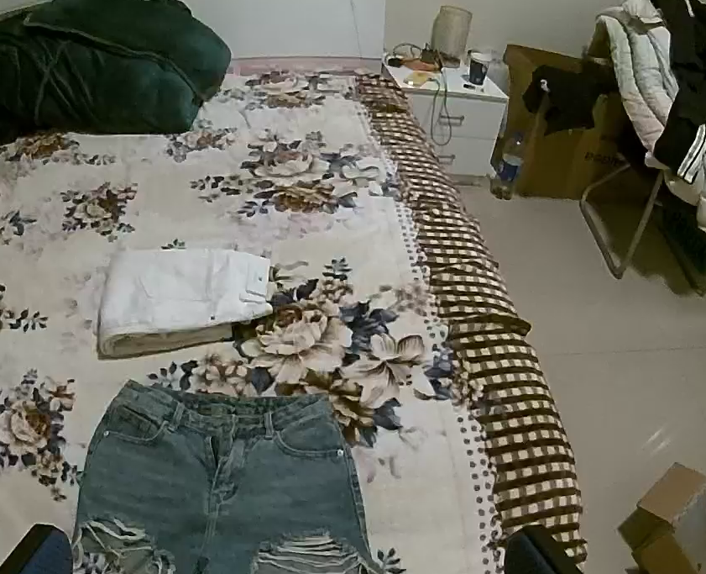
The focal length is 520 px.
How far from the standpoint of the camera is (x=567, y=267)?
6.427ft

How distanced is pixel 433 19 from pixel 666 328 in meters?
1.558

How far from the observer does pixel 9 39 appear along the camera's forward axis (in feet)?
4.129

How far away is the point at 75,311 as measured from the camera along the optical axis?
87.5 centimetres

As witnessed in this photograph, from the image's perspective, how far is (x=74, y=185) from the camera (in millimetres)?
1167

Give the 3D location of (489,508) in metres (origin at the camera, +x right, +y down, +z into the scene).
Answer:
(0.219, 0.329, 0.723)

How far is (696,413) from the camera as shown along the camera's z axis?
60.29 inches

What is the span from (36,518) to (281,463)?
15.41 inches

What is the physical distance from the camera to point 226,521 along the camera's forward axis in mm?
656

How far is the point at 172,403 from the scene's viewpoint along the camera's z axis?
76.0 centimetres

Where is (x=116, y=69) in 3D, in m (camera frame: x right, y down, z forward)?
(-0.671, -0.681, 1.332)

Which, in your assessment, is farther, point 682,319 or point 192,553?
point 682,319

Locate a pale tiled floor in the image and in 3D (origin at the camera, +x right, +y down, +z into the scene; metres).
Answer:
(612, 348), at (0.943, 0.183, 1.690)

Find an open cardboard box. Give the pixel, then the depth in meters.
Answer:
[696,558], 1.029 meters

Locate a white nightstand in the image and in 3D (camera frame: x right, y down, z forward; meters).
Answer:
[461, 104], at (0.435, -0.724, 1.918)

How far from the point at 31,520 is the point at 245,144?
3.539 ft

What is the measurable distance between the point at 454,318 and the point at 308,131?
0.763 metres

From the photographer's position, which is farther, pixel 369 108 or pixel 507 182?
pixel 507 182

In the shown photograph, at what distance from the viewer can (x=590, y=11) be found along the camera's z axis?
196.9 centimetres
